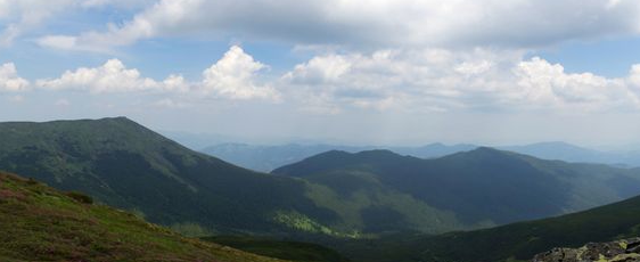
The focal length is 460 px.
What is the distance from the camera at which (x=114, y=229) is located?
1986 inches

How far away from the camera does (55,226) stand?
1681 inches

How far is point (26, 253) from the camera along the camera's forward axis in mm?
33845

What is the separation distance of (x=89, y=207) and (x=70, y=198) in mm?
6793

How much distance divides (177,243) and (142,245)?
9.15m

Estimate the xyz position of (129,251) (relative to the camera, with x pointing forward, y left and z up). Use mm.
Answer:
(40200, 17339, -10883)

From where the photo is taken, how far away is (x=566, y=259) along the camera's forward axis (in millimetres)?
24912

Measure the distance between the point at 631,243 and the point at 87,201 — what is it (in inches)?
2973

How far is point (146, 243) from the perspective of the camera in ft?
156

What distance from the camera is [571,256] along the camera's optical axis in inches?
984

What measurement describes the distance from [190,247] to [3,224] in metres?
20.3

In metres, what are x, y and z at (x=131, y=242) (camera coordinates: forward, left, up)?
(45.45, 19.35, -11.36)

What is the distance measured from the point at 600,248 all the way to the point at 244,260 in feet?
135

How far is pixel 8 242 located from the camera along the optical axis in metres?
35.1

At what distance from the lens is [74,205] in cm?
6210

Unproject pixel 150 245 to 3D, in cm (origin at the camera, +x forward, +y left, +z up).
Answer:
(4725, 1801, -1214)

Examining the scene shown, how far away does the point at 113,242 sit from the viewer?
42311 mm
